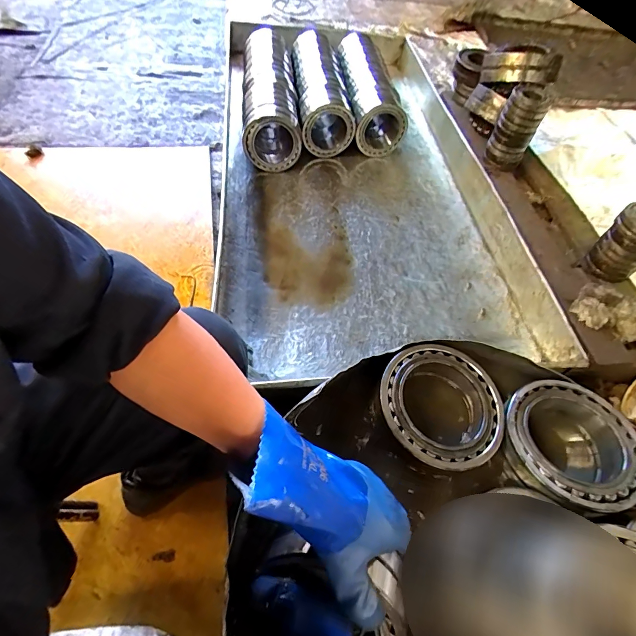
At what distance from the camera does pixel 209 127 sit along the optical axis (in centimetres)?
130.2

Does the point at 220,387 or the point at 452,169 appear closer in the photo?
the point at 220,387

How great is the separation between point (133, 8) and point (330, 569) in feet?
7.42

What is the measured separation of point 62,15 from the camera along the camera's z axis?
1.60 m

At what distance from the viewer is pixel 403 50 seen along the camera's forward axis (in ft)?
4.11

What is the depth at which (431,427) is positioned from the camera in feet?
1.66

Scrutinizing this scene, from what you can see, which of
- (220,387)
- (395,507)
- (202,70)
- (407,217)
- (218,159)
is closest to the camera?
(220,387)

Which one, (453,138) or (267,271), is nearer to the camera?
(267,271)

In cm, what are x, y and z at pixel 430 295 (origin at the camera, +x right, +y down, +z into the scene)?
(27.0, -5.5, 88.1)

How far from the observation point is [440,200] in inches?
41.04

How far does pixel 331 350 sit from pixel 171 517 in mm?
446

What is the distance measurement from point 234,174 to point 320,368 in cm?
62.3

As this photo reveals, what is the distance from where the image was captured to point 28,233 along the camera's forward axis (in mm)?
223

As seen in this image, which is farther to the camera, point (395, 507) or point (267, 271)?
point (267, 271)

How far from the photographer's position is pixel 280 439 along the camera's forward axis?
0.31m

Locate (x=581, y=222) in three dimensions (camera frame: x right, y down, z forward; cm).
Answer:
(74.6, -27.0, 103.4)

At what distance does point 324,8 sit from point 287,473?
2062 mm

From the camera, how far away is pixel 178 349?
1.020ft

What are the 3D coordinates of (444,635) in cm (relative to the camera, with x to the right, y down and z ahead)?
(12.9, 32.3, 37.3)

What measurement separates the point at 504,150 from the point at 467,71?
0.902 feet

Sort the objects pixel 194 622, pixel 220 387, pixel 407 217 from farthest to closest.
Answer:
1. pixel 407 217
2. pixel 194 622
3. pixel 220 387

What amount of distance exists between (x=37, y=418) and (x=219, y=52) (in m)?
1.65

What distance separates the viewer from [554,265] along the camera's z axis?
103.3 centimetres
